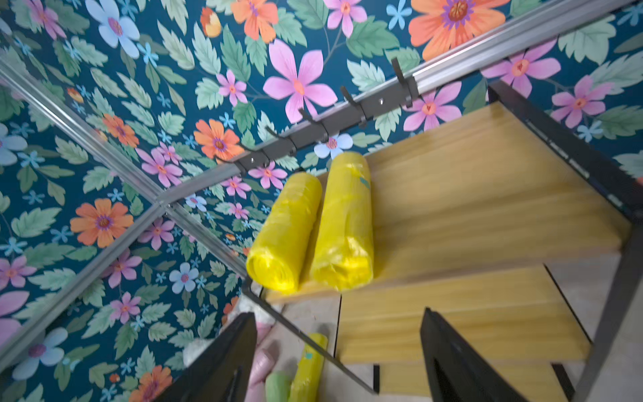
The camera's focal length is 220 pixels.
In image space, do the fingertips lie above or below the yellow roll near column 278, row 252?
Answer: In the image, the fingertips are below the yellow roll near column 278, row 252.
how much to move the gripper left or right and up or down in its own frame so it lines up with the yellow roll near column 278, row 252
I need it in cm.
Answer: To line the gripper up with the yellow roll near column 278, row 252 in its own frame, it should move 4.8 cm left and 4.1 cm down.
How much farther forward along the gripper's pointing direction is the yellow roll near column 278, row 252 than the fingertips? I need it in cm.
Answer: Only counting the approach direction, the yellow roll near column 278, row 252 is forward of the fingertip plane by 9.3 cm.
